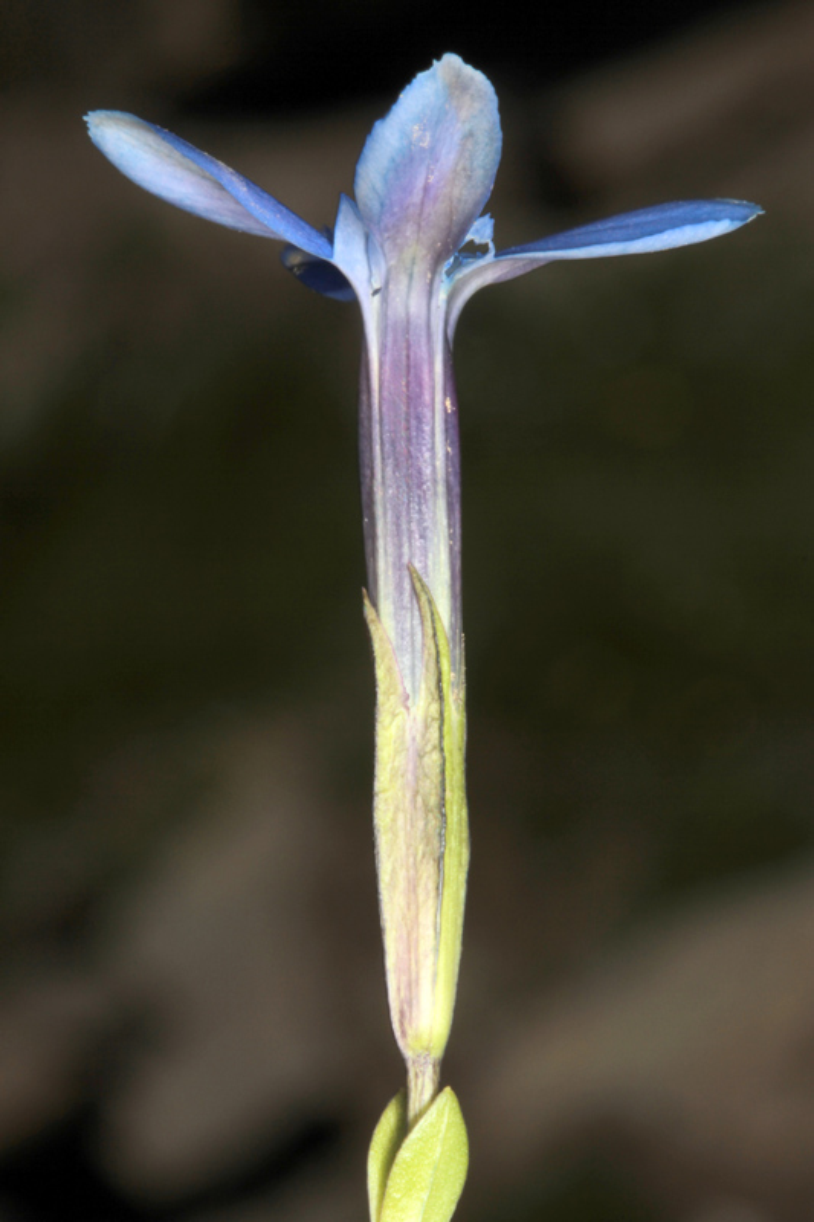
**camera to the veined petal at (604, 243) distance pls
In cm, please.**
Its depth is about 4.9 cm.

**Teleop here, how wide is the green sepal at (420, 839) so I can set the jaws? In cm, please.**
I'd say 0.3 cm.

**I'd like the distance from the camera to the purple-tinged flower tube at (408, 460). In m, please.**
Looks like 0.052 m.

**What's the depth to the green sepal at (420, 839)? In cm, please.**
5.0 cm or so.

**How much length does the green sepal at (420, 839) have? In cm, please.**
Estimated 1.8 cm.

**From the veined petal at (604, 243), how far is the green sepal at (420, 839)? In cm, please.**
2.0 cm

